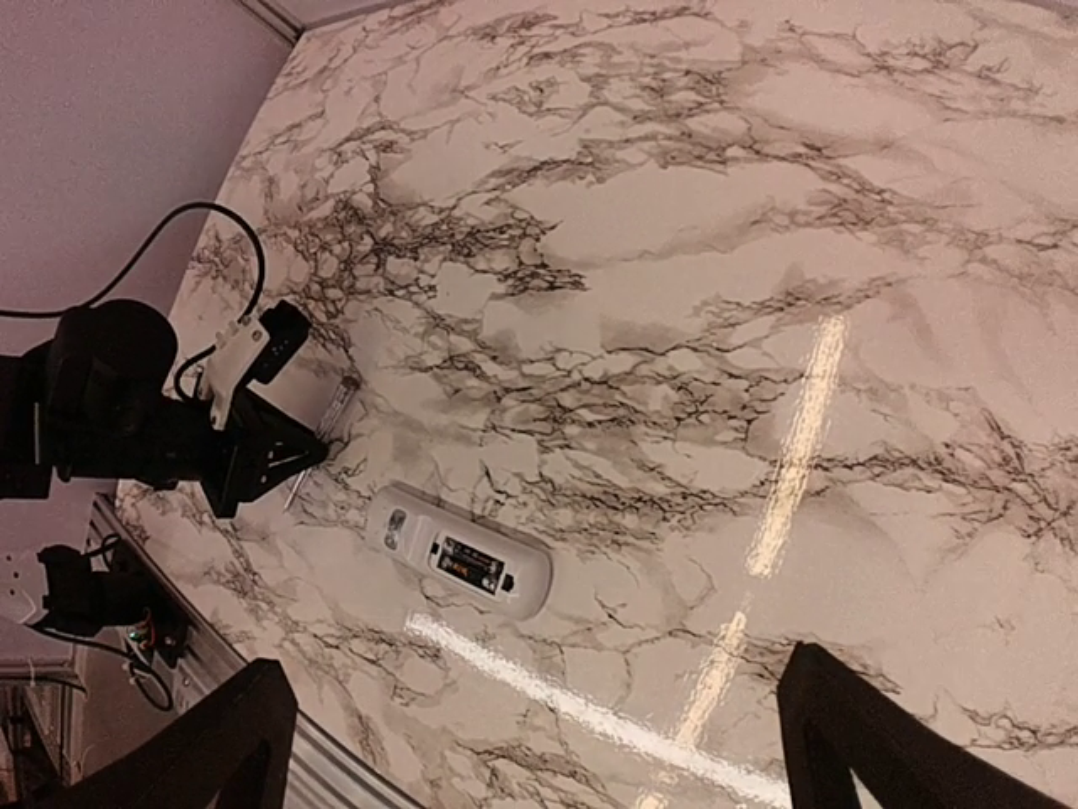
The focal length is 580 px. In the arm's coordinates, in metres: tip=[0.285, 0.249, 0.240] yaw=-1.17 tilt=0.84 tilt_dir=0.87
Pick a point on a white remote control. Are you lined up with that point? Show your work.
White remote control: at (507, 573)
Where the gripper would land if lowered straight down: (721, 590)
Offset right in the image ≈ -0.121 m
Offset up in the image ≈ 0.013 m
Image right, in the arm's axes = (cos(yaw), sin(yaw)) = (cos(-1.17), sin(-1.17)) = (0.390, -0.921)
Image up, in the arm's axes = (-sin(yaw), cos(yaw)) = (0.921, 0.390)
Move = offset right × image right + offset up × image up = -0.121 × (0.390, -0.921) + 0.013 × (0.921, 0.390) = (-0.035, 0.117) m
Goal = tip + move = (0.285, 0.249) + (-0.035, 0.117) = (0.250, 0.366) m
Length of the move = √((-0.035)² + 0.117²) = 0.122 m
Lined up (within 0.02 m)? 0.122 ≥ 0.02, so no
